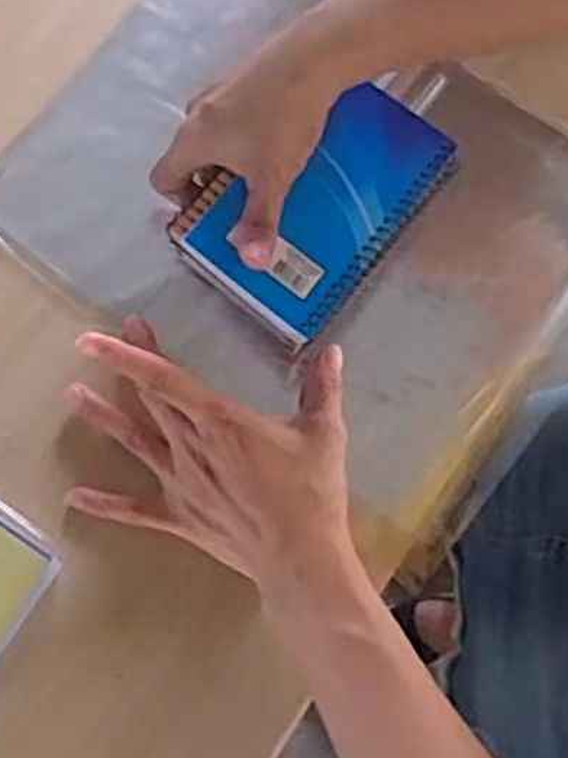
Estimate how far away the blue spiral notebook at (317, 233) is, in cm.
49.0
